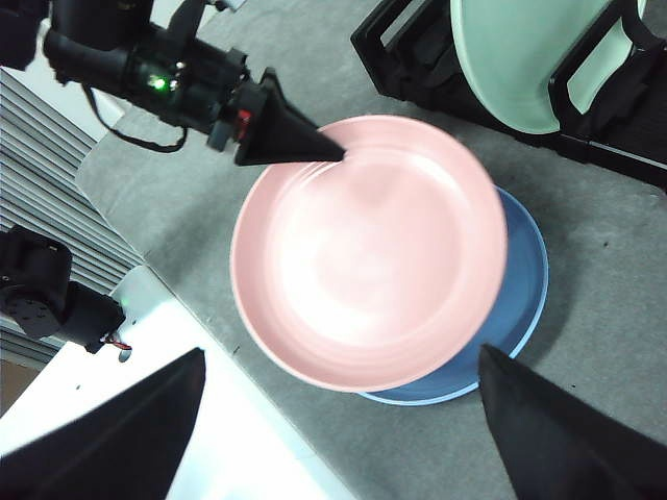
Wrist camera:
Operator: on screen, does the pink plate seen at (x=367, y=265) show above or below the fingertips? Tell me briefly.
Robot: In the picture, the pink plate seen at (x=367, y=265) is above the fingertips.
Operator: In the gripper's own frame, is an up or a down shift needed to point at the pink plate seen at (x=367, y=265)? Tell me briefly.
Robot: It's down in the gripper's frame.
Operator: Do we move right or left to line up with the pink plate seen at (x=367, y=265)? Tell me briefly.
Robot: Right, I think.
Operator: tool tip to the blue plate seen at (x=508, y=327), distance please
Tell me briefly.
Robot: Estimated at 24.7 centimeters.
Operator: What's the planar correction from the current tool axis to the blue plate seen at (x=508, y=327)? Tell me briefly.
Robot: You'd move 11.9 centimeters to the right and 10.3 centimeters down.
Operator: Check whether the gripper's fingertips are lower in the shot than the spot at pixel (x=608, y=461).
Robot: No.
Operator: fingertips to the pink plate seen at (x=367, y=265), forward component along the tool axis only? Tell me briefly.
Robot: Looks like 21.5 centimeters.
